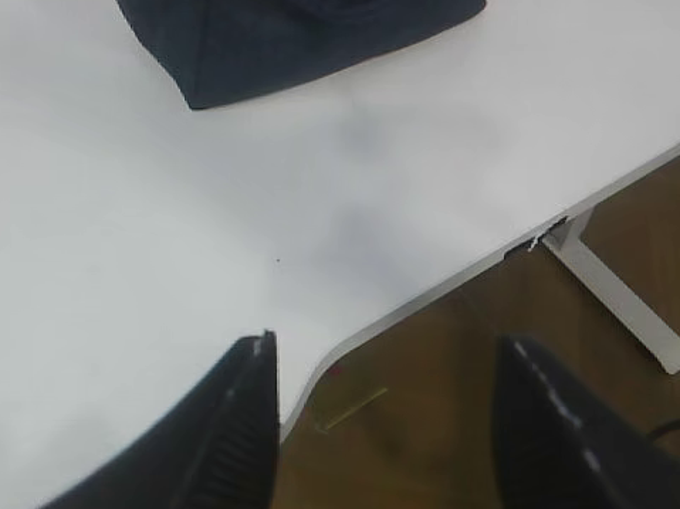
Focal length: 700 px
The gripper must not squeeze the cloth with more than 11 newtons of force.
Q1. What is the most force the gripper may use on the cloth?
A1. The gripper may use at most 11 newtons.

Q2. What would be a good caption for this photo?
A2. A robot gripper hovers near the edge of a white table with a dark cloth on it, above a brown floor.

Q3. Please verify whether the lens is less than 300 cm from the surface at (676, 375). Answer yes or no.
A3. Yes

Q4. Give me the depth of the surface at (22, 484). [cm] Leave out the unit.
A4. 27.6

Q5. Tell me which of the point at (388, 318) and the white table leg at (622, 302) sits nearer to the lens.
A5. point at (388, 318)

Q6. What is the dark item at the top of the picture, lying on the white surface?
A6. A dark navy cloth

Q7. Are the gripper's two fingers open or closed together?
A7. The gripper's fingers are open, with a gap between them.

